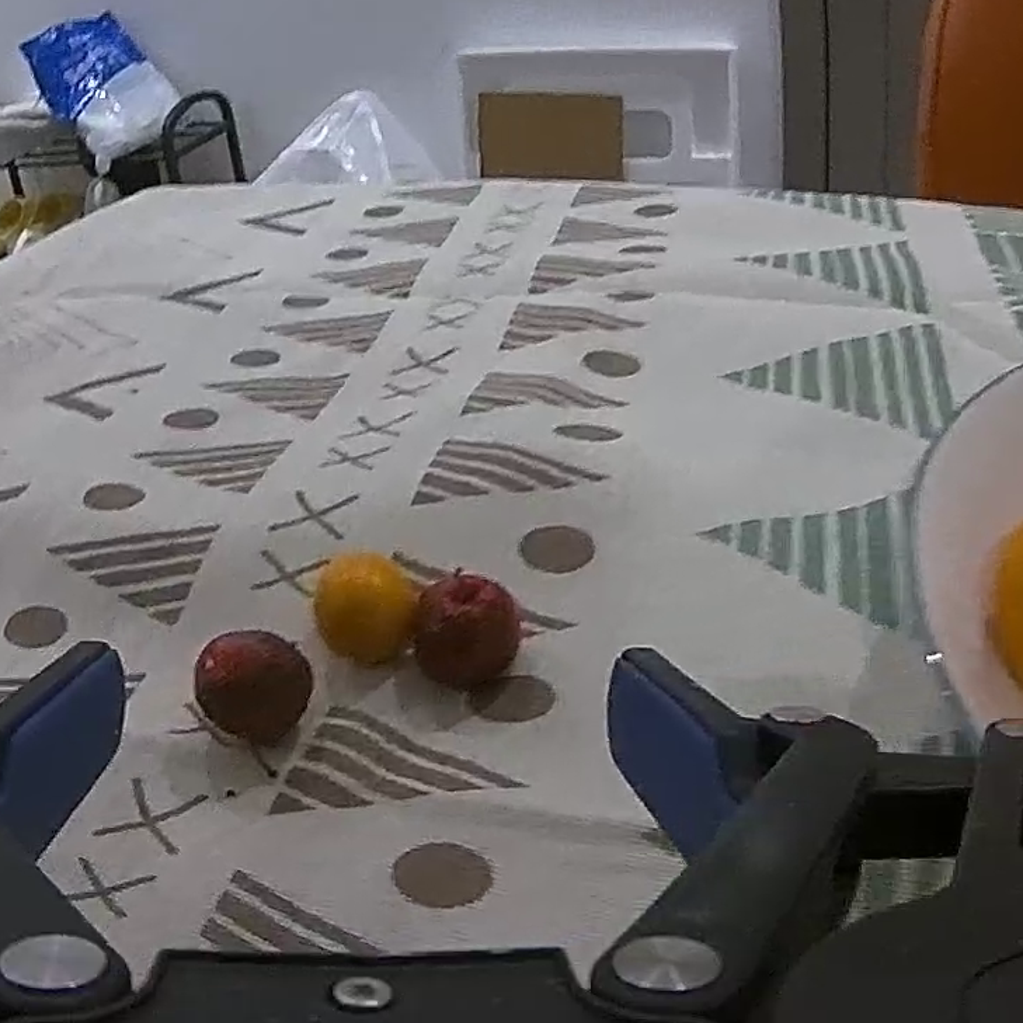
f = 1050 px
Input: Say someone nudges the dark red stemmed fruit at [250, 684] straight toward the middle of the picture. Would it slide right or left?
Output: Right
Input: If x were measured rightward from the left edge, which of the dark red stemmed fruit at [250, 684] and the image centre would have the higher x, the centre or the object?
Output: The centre
